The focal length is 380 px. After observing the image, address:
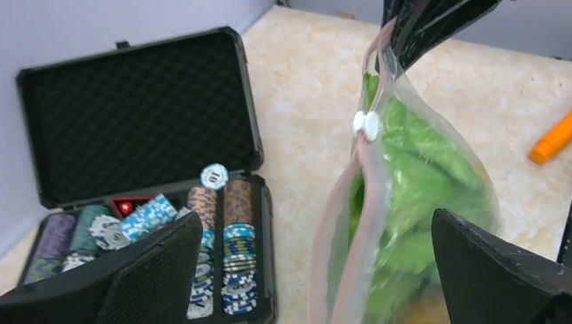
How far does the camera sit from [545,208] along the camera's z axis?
0.475m

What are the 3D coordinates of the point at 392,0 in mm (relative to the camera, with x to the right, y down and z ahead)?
(60, -91, 211)

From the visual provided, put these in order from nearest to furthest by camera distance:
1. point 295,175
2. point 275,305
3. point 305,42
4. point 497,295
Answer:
point 497,295 → point 275,305 → point 295,175 → point 305,42

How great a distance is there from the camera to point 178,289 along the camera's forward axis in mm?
125

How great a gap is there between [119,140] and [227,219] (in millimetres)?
227

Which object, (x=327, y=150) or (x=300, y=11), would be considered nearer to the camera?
(x=327, y=150)

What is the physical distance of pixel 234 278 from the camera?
0.444 m

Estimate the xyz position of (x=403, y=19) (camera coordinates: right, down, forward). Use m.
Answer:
(0.066, -0.079, 0.209)

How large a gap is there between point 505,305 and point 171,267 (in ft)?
0.305

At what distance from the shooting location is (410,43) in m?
0.225

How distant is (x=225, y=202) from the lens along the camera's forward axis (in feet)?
1.684

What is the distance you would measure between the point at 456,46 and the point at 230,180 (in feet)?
1.663

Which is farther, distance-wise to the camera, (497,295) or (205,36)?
(205,36)

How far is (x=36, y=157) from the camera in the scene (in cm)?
59.1

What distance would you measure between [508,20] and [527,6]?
44 mm

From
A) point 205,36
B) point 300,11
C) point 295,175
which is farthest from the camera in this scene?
point 300,11

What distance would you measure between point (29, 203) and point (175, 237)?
0.662m

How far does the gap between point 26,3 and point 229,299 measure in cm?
50.1

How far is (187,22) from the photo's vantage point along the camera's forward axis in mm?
797

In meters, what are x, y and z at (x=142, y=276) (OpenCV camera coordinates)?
(-0.036, 0.029, 0.100)

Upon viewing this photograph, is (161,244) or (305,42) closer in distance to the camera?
(161,244)

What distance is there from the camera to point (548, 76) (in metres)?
0.618

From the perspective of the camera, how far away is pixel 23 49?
58.3 cm
